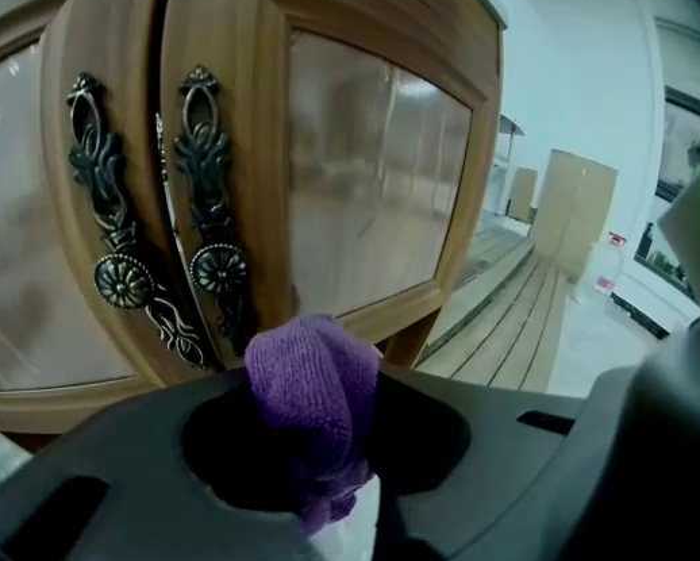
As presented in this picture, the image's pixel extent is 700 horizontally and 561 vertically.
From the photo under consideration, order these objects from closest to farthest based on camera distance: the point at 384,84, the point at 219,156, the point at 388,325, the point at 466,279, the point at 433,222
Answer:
the point at 219,156, the point at 384,84, the point at 433,222, the point at 388,325, the point at 466,279

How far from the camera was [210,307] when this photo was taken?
0.083m

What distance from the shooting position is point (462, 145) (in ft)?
0.492

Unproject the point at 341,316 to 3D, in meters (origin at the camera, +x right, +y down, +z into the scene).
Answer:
(-0.007, 0.030, 0.166)

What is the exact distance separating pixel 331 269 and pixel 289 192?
0.191ft

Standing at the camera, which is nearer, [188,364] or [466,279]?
[188,364]

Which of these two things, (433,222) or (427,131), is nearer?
(427,131)

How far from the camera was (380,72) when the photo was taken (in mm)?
78

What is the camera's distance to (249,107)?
54mm

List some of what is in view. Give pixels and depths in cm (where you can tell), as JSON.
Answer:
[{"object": "dark ornate metal handles", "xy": [206, 229], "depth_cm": 6.6}, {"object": "purple knitted cloth", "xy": [312, 381]}, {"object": "brown wooden cabinet doors", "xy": [375, 173], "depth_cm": 11.3}]

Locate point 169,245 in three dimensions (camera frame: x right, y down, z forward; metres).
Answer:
(-0.069, -0.012, 0.060)

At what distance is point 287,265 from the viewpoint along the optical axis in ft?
0.348

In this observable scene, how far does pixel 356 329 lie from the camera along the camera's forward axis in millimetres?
180

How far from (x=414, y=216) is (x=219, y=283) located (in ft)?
0.470

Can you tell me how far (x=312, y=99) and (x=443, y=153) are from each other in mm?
118

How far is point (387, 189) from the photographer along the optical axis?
12.5 centimetres

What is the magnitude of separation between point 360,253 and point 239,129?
0.338 feet

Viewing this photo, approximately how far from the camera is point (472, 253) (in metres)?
0.977
